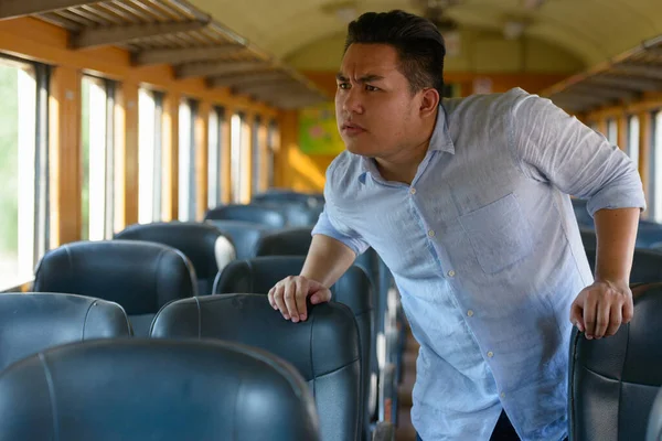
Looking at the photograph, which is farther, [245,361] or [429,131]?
[429,131]

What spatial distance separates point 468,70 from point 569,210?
60.4 feet

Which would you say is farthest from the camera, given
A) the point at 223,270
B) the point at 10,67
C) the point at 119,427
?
the point at 10,67

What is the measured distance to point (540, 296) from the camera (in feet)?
7.39

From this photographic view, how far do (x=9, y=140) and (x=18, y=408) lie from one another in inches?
204

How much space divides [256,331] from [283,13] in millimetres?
13998

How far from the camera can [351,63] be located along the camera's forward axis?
7.32 feet

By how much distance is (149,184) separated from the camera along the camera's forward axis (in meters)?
10.4

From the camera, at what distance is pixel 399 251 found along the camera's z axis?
2371 millimetres

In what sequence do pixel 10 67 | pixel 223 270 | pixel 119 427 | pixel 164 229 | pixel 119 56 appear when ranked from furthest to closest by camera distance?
pixel 119 56 > pixel 10 67 > pixel 164 229 > pixel 223 270 > pixel 119 427

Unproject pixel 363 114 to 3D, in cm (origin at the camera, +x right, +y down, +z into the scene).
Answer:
(7, -23, 216)

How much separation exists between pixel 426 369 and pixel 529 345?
0.30 meters

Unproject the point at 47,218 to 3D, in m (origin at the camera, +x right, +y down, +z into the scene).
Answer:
(-2.06, -0.01, 7.15)

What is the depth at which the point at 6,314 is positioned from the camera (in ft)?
9.00

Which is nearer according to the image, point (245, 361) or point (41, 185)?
point (245, 361)

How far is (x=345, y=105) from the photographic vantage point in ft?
7.13

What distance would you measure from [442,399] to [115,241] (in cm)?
221

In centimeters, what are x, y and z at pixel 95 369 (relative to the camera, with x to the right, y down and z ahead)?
(-42, 26, 173)

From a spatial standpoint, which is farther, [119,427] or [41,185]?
[41,185]

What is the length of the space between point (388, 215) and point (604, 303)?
56 centimetres

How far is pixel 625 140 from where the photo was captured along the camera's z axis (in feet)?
51.7

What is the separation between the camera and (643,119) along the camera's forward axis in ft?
47.6

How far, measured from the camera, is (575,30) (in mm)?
17766
